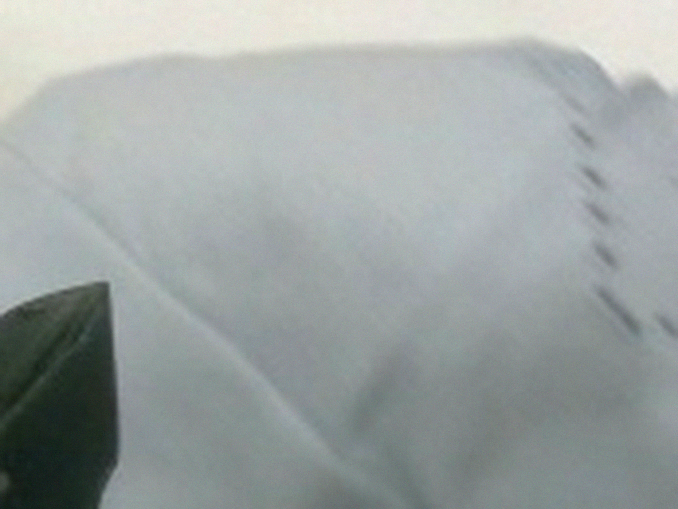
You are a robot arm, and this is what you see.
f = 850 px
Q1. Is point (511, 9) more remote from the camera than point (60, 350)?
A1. yes

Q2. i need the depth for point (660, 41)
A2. The camera is 0.276 m from point (660, 41).

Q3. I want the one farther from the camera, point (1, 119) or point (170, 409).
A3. Point (1, 119) is more distant.

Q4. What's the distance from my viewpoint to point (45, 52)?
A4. Approximately 0.273 m.

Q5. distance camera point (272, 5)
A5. The camera is 0.286 m from point (272, 5).

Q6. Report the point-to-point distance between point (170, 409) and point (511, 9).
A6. approx 0.179 m

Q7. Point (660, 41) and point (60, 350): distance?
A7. ~0.244 m

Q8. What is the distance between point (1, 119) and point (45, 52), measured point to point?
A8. roughly 0.030 m

